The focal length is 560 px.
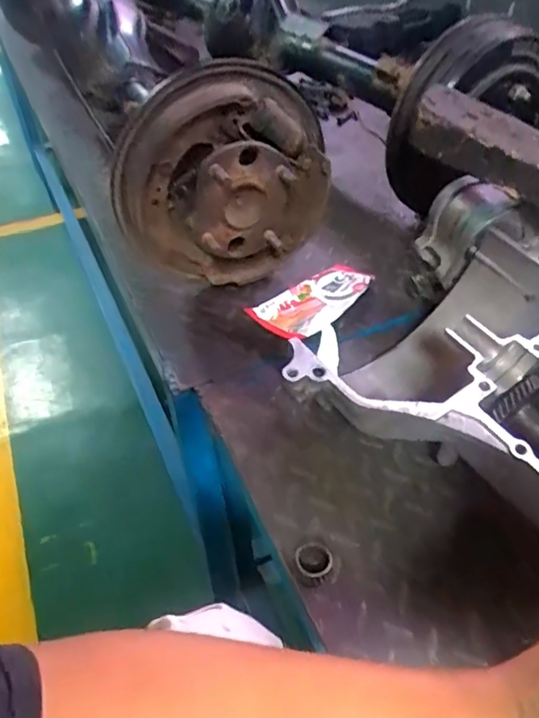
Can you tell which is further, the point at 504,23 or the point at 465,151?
the point at 504,23

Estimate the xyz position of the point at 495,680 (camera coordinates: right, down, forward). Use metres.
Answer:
(0.110, 0.156, 0.271)

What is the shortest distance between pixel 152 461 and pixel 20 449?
1.487 ft

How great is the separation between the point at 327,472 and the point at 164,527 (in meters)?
0.823

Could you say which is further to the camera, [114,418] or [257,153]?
[114,418]

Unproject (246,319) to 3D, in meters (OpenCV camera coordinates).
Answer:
(-0.030, -0.052, 0.721)

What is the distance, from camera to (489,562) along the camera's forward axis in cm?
46.5

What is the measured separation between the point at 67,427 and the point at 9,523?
0.291m

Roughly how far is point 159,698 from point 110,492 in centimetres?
108.1

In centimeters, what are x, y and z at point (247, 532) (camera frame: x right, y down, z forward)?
(-3.8, 29.9, 95.9)

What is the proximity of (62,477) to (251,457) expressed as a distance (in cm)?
100.1

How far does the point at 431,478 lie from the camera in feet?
1.699

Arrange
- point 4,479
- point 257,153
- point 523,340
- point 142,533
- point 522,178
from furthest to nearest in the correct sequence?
point 4,479
point 142,533
point 257,153
point 522,178
point 523,340

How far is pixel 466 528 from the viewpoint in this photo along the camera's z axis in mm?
490

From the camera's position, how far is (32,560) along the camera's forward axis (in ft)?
4.140

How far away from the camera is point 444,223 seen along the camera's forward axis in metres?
0.659

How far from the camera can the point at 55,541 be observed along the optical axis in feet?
4.133

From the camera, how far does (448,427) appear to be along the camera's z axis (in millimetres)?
434

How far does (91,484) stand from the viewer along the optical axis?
1358mm

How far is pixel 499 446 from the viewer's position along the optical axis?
0.417 m

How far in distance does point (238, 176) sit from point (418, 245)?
0.246 meters

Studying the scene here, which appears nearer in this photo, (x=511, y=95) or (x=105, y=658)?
(x=105, y=658)

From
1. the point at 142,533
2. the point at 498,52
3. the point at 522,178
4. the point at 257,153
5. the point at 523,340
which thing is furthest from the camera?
the point at 142,533
